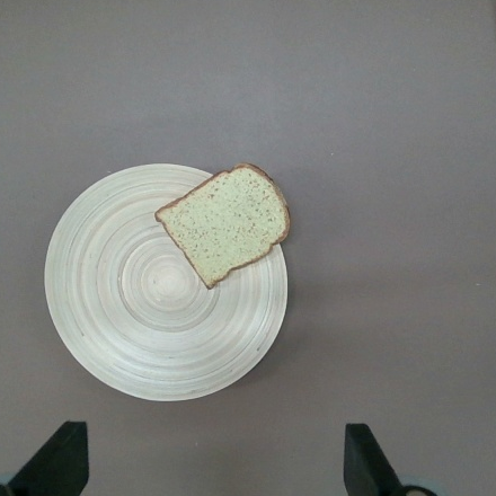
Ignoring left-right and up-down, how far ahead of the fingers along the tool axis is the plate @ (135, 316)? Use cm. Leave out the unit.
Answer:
40.8
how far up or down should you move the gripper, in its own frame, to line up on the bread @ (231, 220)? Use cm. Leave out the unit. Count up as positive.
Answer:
8.7
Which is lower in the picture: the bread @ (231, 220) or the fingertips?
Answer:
the fingertips
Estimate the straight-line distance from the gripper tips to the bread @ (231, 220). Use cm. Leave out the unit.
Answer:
36.2
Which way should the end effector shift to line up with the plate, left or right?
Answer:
left
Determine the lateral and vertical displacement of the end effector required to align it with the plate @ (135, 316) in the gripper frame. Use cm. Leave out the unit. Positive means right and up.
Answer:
(-13.5, -3.7)
